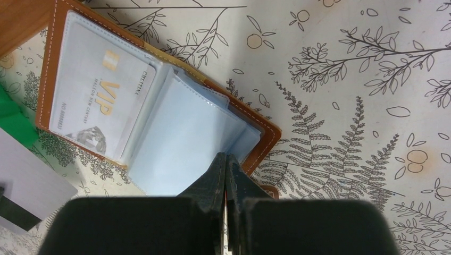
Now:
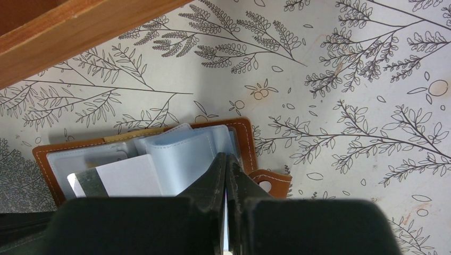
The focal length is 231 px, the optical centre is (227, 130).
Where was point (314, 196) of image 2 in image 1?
[394, 140]
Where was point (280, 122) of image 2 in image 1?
[355, 37]
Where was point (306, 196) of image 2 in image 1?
[382, 140]
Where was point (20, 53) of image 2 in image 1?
out of view
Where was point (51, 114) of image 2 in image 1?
hidden
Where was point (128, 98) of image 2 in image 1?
[173, 19]
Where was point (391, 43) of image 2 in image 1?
out of view
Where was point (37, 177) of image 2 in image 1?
hidden
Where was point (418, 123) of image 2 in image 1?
out of view
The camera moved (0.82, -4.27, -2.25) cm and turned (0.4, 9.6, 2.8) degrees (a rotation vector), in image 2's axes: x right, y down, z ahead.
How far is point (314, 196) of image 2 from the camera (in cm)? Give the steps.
Same point in image 1: (394, 140)
Lens distortion: small
Without the rotation = (394, 140) rotated by (-0.4, -9.6, -2.8) degrees = (341, 134)
Shift in y = 134 - 196 = -62 px
Pixels from centre = 134 - 130 = 4 px
Depth = (focal length * move down - pixels from centre * move ahead) / shift = (231 * (-4.27) - 4 * (-2.25)) / (-62) = (-986.37 - (-9)) / (-62) = -977.37 / (-62) = 15.8 cm
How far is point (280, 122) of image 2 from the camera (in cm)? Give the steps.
Same point in image 1: (355, 37)
Lens distortion: small
Without the rotation = (355, 37) rotated by (-0.4, -9.6, -2.8) degrees = (304, 41)
Shift in y = 41 - 122 = -81 px
Pixels from centre = 41 - 130 = -89 px
Depth = (focal length * move down - pixels from centre * move ahead) / shift = (231 * (-4.27) - (-89) * (-2.25)) / (-81) = (-986.37 - 200.25) / (-81) = -1186.62 / (-81) = 14.6 cm
